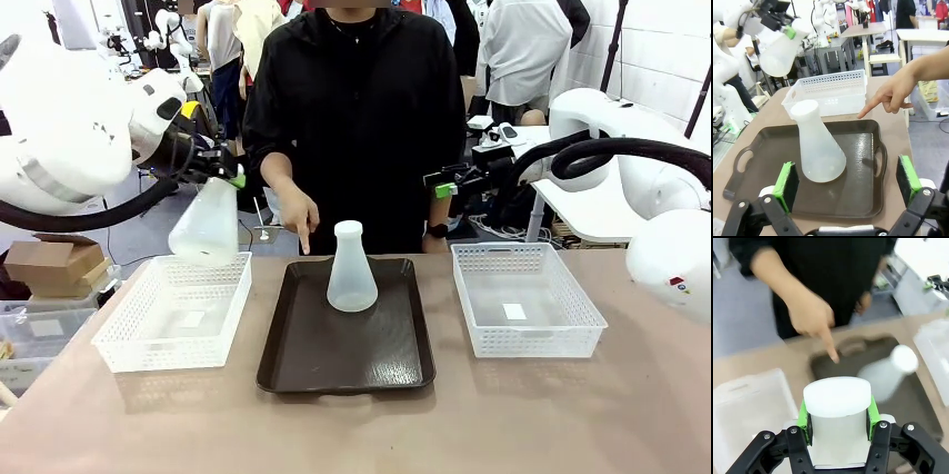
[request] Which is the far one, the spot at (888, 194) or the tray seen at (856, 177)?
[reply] tray seen at (856, 177)
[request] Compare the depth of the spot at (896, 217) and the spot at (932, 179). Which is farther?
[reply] spot at (932, 179)
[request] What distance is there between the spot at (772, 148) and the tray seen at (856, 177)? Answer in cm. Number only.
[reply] 28.0
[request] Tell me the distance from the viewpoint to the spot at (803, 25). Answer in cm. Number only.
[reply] 39.6
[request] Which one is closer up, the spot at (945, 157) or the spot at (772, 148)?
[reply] spot at (772, 148)
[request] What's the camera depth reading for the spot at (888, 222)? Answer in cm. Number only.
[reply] 26.9
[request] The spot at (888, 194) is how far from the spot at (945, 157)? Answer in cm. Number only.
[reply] 133.9
